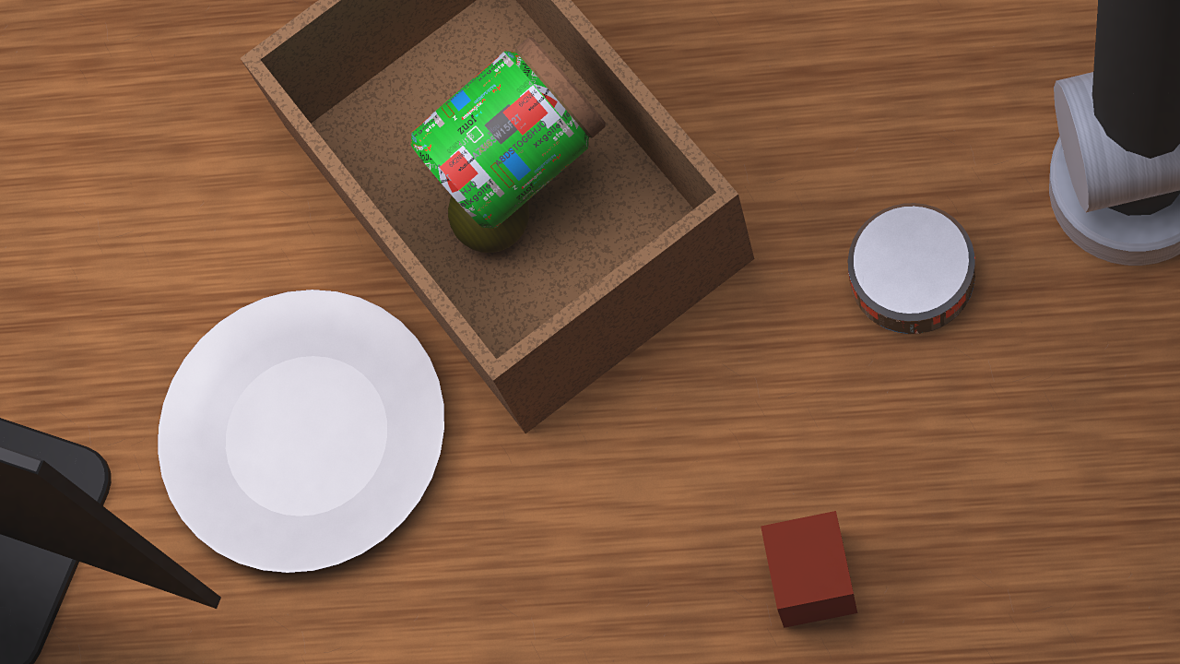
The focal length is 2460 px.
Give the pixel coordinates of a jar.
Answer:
(506, 134)

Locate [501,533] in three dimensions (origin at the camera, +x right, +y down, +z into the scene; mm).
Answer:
(-60, 137, 1671)

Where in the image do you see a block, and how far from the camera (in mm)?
[808, 569], 1573 mm

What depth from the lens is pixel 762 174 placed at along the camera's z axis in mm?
1727

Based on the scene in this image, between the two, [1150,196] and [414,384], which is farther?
[414,384]

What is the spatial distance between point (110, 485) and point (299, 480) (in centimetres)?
13.7

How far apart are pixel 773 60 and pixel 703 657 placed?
1.419 ft

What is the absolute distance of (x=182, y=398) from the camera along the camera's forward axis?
171.9 cm

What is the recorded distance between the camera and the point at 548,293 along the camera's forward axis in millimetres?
1719

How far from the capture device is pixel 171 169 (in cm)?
179.9

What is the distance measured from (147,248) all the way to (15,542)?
0.23m

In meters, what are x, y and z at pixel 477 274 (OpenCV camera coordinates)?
(-0.080, -0.041, 1.732)

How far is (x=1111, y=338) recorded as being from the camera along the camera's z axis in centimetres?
165.1

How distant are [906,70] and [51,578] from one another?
69.4 cm

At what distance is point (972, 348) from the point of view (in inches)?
65.49

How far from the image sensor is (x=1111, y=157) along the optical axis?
1548 mm

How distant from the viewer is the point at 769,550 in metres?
1.58

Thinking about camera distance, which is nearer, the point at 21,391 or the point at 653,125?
the point at 653,125
